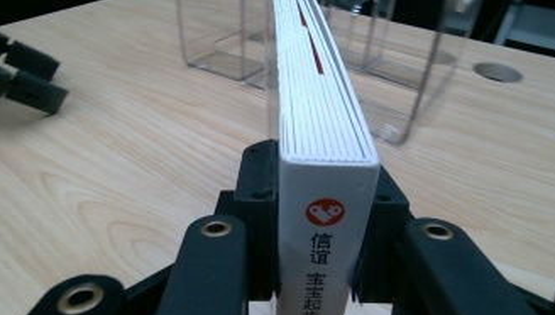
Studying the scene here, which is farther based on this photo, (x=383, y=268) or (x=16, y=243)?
(x=16, y=243)

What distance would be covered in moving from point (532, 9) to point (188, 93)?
5.410 ft

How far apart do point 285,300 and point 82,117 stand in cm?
28.8

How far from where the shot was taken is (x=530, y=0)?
1.484m

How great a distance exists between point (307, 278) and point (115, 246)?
16.2cm

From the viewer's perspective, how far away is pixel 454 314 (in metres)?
0.053

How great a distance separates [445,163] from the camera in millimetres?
270

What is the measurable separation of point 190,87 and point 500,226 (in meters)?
0.278

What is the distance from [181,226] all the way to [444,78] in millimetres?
251

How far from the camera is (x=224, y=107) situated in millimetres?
326

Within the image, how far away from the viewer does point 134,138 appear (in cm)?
28.6

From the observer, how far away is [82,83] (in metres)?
0.353

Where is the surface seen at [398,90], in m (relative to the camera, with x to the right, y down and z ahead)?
(0.117, -0.065, 0.357)

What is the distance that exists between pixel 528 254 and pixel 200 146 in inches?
8.77

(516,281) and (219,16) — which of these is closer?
(516,281)

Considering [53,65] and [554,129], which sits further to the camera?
[53,65]

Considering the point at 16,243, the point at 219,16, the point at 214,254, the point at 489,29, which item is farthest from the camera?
the point at 489,29

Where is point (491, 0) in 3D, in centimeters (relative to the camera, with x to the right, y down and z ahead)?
(89.5, -65.5, 153.8)

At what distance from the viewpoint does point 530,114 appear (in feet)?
1.079

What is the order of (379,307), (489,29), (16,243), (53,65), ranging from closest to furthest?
(379,307) < (16,243) < (53,65) < (489,29)

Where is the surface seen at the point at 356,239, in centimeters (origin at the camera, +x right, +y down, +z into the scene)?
(1.5, 1.6, 7.2)

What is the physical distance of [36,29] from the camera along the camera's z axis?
18.25 inches

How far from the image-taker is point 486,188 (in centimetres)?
25.0
